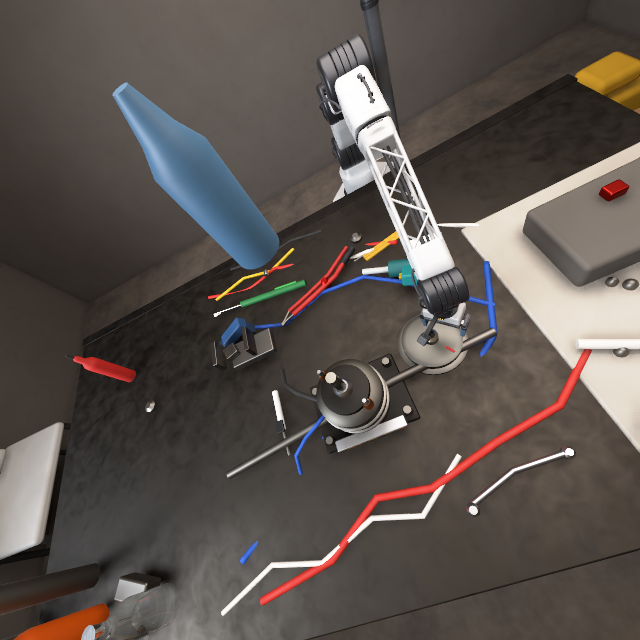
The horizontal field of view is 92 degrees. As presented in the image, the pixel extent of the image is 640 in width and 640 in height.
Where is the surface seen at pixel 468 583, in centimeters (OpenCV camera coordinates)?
(34.2, 60.7, 70.6)

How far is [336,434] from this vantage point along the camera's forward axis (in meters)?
0.95

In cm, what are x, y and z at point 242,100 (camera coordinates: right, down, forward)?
(-58.6, -166.0, 231.7)

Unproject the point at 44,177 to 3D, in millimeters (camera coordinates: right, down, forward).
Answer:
(-2126, -1100, 2365)

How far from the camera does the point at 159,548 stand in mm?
1017

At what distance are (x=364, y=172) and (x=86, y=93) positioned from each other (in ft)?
6.63

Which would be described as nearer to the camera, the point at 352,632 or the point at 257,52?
the point at 352,632

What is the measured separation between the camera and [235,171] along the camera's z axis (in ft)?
8.96

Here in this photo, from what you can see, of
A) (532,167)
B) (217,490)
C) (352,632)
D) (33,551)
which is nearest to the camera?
(217,490)

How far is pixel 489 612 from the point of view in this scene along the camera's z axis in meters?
1.26

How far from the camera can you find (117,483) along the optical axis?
3.921ft

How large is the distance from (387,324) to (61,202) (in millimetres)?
2971

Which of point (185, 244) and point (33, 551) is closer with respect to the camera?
point (33, 551)

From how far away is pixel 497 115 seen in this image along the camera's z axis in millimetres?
1284

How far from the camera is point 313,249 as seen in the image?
4.428 ft

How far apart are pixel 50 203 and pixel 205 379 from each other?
2.47 m

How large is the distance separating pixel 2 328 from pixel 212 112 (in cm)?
249.9

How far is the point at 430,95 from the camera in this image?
2667mm

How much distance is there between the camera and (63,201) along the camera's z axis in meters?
2.54

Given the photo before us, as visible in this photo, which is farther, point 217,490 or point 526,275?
point 217,490

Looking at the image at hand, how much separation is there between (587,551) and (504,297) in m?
0.64

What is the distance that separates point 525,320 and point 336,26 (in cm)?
242.0

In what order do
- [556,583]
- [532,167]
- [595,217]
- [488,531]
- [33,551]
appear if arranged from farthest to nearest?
[33,551] > [556,583] > [532,167] > [595,217] > [488,531]
